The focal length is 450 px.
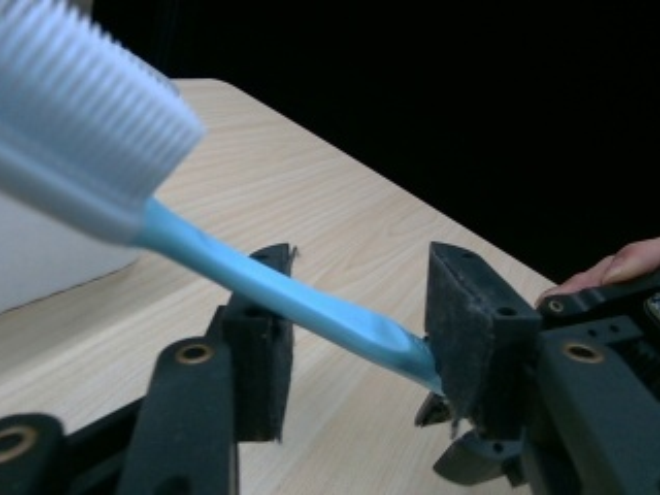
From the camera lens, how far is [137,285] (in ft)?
0.858

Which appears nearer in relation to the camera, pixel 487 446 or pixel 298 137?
pixel 487 446

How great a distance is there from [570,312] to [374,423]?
0.130 m

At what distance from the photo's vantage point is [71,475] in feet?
0.199

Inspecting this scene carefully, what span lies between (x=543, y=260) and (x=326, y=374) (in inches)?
24.08

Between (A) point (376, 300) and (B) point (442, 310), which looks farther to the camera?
(A) point (376, 300)

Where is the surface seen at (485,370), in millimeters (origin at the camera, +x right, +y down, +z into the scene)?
(26, 20, 74)

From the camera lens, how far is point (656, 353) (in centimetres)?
16.2

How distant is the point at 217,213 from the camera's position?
0.354m

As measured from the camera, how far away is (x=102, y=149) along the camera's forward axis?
0.062m

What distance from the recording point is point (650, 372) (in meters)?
0.162

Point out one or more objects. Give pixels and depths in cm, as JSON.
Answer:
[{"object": "handle", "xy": [300, 304], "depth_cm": 8.0}]

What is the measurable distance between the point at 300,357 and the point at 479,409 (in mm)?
200

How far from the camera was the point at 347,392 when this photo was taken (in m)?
0.262

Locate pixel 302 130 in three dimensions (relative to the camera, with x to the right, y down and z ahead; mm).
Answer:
(-36, -151, 578)

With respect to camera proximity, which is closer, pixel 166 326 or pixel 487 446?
pixel 487 446

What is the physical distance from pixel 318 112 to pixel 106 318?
2.523 feet

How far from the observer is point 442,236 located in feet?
1.613
